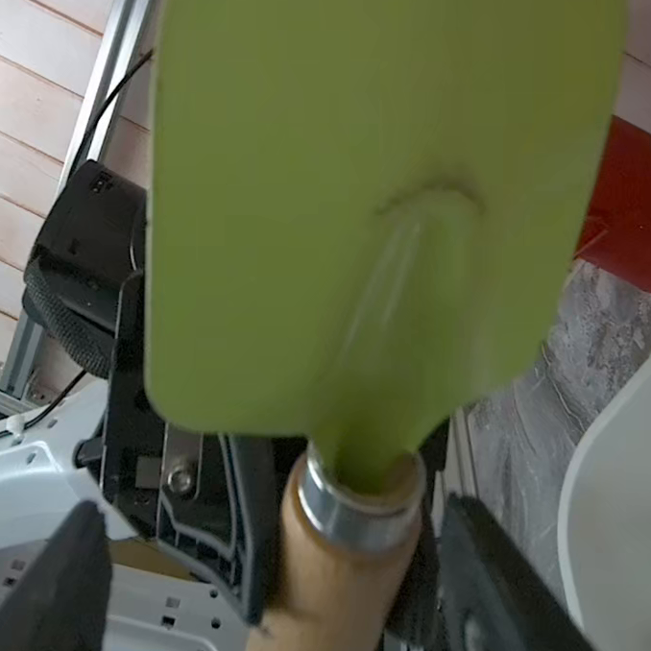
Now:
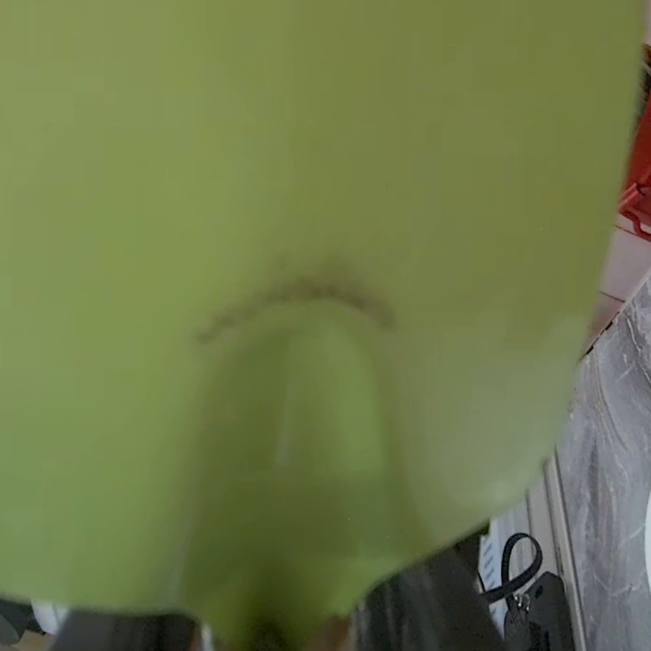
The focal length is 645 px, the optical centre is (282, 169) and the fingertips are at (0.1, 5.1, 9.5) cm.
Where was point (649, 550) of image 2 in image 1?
[561, 540]
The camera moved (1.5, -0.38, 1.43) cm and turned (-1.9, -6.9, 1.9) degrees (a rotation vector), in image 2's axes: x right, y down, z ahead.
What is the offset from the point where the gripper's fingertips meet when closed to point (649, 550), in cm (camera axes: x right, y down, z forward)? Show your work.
In image 1: (561, 540)
Lens distortion: small
With the camera's turn undone = (561, 540) rotated by (1.9, 6.9, -1.9) degrees = (665, 523)
Shift in y = 523 - 550 = -27 px
Pixels from centre = 523 - 169 = 354 px
Depth = (focal length * move down - pixels from centre * move ahead) / shift = (645 * (-0.38) - 354 * 1.43) / (-27) = (-245.1 - 506.22) / (-27) = -751.32 / (-27) = 27.8 cm
Right of the camera ~ 15.9 cm
Down from the camera ~ 15.4 cm
From the fingertips = (right, down, depth) - fingertips = (15.9, 15.4, 27.8) - (0.1, 5.1, 9.5) = (15.8, 10.3, 18.3) cm
Would the fingertips close on that exact spot? no
